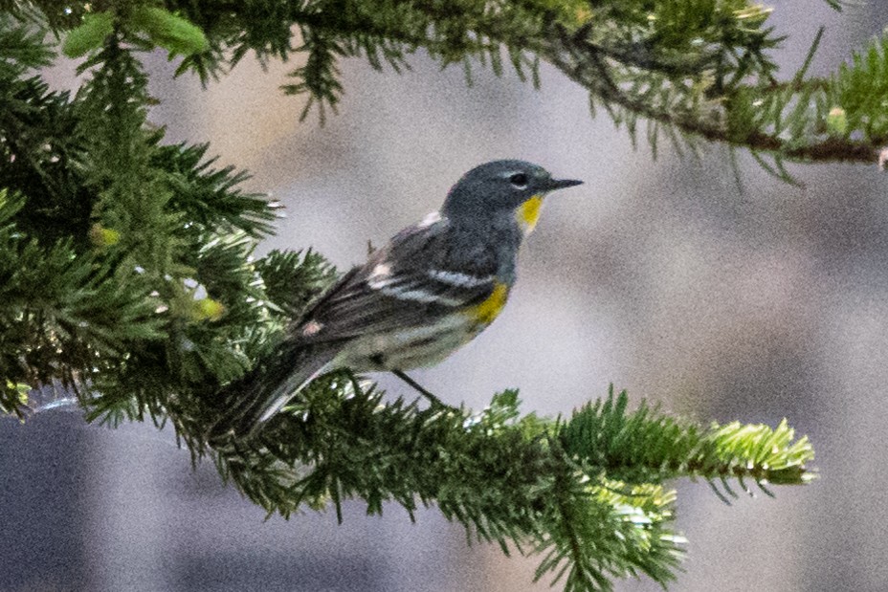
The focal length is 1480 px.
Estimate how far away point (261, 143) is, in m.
0.599
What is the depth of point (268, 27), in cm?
36.3
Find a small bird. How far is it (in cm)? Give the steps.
Location: (410, 292)
Endpoints: (215, 432), (574, 180)
Apparent size = √((574 − 215)² + (432 − 180)²) = 439 px
Actual size ≈ 13.0 cm
Distance from the camera = focal length × actual size ÷ apparent size = 1480 × 13.0 ÷ 439 = 43.8 cm
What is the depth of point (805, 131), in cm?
29.9
